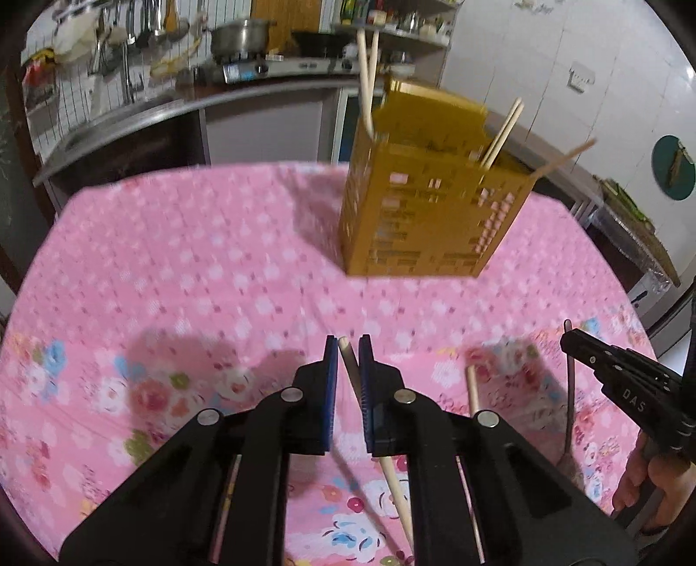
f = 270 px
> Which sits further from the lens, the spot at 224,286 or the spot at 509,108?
the spot at 509,108
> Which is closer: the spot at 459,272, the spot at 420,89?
the spot at 420,89
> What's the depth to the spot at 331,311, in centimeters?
about 22.2 centimeters
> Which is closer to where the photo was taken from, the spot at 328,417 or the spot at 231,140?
the spot at 328,417
